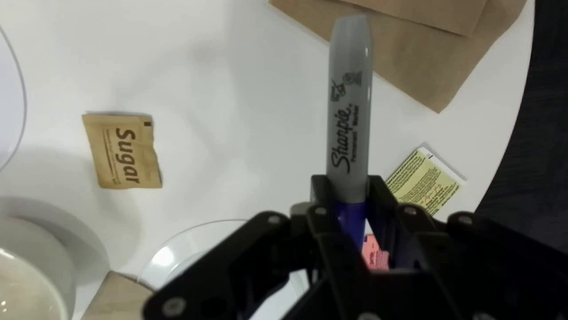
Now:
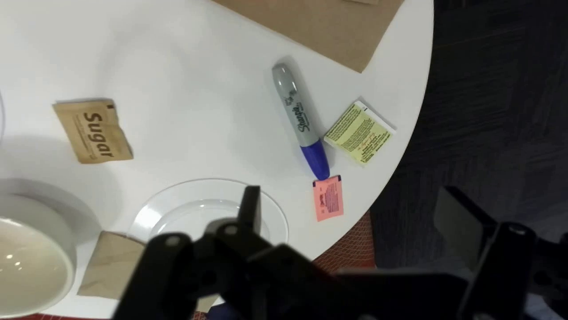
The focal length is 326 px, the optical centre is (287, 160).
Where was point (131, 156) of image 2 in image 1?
[160, 185]
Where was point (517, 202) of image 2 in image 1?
hidden
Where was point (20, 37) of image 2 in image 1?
[60, 34]
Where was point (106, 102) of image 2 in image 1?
[143, 118]
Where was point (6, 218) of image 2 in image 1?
[1, 248]
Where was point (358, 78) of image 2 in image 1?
[431, 121]
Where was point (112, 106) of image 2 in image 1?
[149, 124]
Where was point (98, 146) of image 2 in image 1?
[125, 168]
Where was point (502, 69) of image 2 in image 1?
[539, 132]
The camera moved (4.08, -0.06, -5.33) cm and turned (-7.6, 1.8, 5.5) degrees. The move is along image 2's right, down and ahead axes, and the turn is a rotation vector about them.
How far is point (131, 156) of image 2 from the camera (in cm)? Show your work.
Same point in image 1: (160, 185)
Lens distortion: small
Without the rotation = (160, 185) rotated by (7.6, -1.8, -5.5) degrees = (150, 154)
Parallax in x = 150 - 131 = 19 px
Pixels from centre = 150 - 287 = -137 px
Depth = (focal length * move right - pixels from centre * move ahead) / parallax = (326 * 4.08 - (-137) * (-5.33)) / 19 = (1330.08 - 730.21) / 19 = 599.87 / 19 = 31.6 cm
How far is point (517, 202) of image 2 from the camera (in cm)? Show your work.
Same point in image 1: hidden, so can't triangulate
Estimated depth ≈ 163.7 cm
